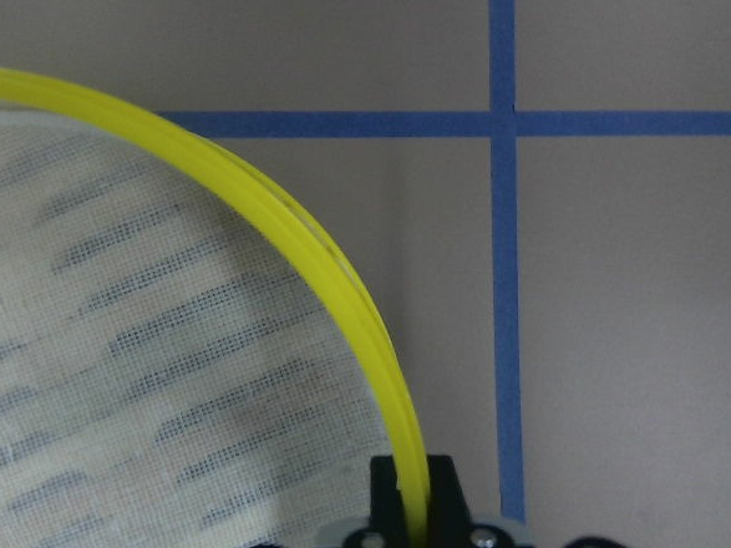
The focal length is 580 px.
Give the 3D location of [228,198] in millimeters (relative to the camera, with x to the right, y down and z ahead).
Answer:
(-31, -17, 129)

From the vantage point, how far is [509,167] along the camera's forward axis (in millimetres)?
220

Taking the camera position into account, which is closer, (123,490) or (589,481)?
(123,490)

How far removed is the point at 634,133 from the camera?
22.3cm

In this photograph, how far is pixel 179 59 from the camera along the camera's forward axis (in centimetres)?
21.1

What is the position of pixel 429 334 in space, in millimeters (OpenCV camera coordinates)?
(24, 23, 221)

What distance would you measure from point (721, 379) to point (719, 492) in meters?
0.047

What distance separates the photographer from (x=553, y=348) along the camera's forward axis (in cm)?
22.5

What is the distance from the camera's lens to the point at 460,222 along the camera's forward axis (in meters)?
0.220

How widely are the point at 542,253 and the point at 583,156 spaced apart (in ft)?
0.134

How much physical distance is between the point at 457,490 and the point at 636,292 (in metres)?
0.131

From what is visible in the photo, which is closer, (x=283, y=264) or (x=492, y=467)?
(x=283, y=264)

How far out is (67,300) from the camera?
186 millimetres

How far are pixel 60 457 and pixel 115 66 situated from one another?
0.451 feet

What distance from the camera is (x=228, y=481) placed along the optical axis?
189 mm

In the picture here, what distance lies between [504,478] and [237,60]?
0.190 metres

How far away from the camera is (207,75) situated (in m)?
0.212

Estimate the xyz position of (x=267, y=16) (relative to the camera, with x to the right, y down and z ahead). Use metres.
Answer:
(-0.036, -0.095, 0.212)

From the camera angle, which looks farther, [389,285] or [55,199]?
[389,285]

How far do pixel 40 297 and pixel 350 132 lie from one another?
120 millimetres

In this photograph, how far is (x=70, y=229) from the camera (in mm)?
183
